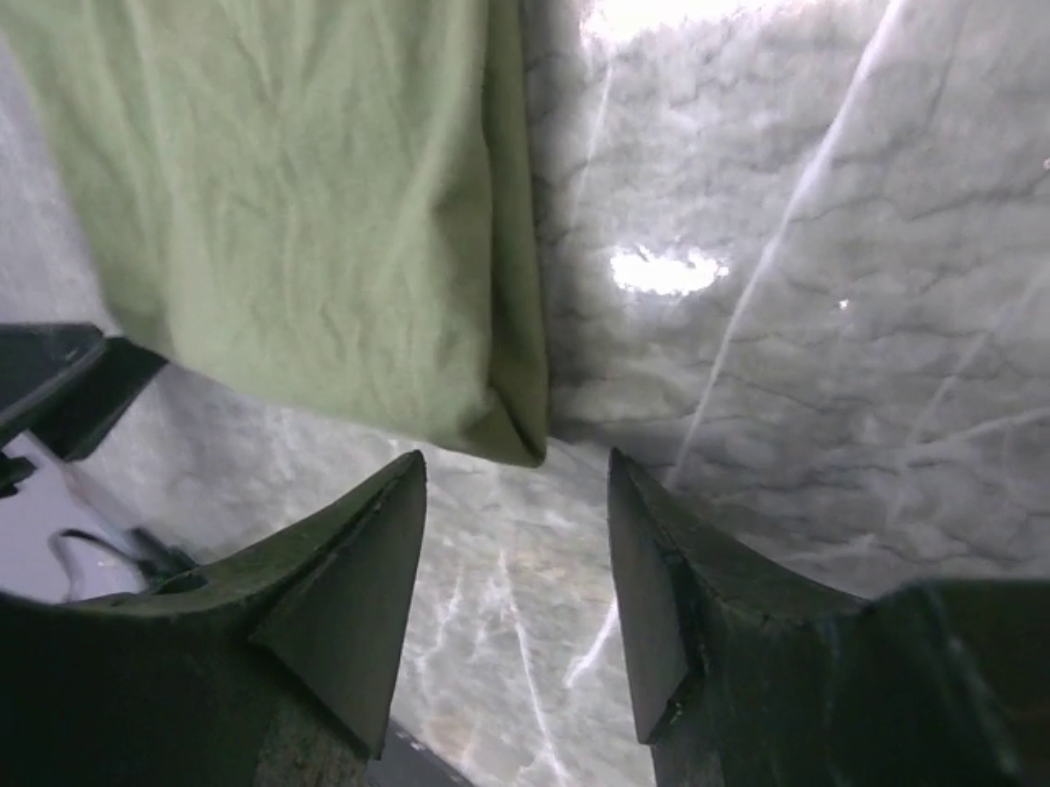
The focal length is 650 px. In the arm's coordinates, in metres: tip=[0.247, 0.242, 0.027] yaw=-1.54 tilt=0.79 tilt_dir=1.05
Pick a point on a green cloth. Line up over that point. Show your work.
Green cloth: pixel (297, 172)
Going straight down, the gripper lands at: (532, 459)
Error right in the picture ≈ -0.062 m
Error up in the picture ≈ 0.061 m
Picture right, in the arm's axes = (cos(yaw), sin(yaw)) = (cos(-1.54), sin(-1.54)) = (0.031, -1.000)
Picture up, in the arm's axes = (-sin(yaw), cos(yaw)) = (1.000, 0.031)
Move = error right · picture right + error up · picture up = -0.062 · (0.031, -1.000) + 0.061 · (1.000, 0.031) = (0.059, 0.064) m
New position = tip + move = (0.247, 0.242) + (0.059, 0.064) = (0.306, 0.306) m
Length of the move = √(0.059² + 0.064²) = 0.087 m
Lined up to begin with (within 0.02 m)? 0.087 ≥ 0.02, so no
